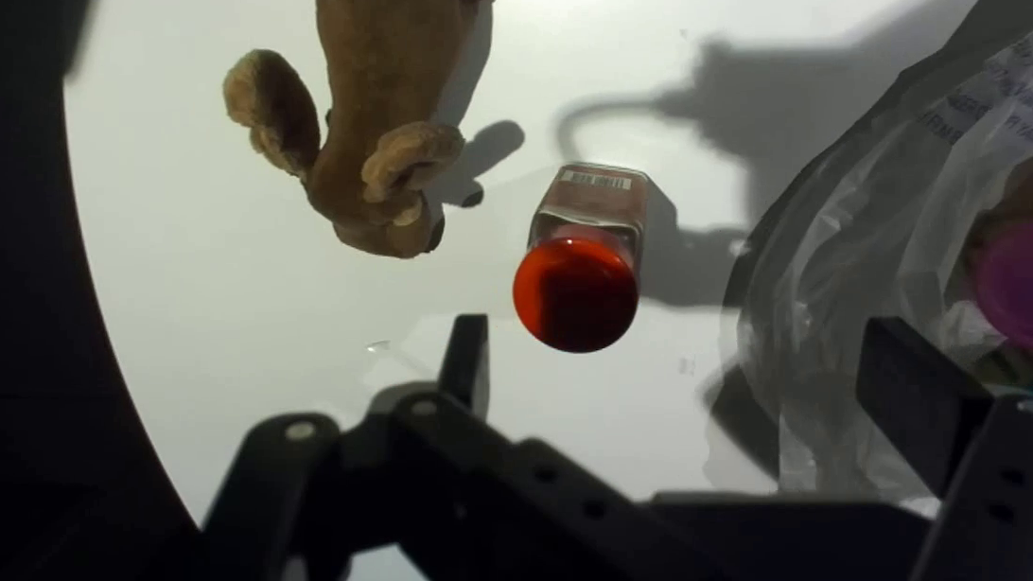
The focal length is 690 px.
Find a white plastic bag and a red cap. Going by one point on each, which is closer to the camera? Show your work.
White plastic bag: pixel (932, 161), depth ≈ 26.3 cm
Red cap: pixel (574, 281), depth ≈ 23.8 cm
Comparison: 23.8 < 26.3
Answer: red cap
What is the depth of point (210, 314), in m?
0.403
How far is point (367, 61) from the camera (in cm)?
26.9
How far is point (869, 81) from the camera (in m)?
0.297
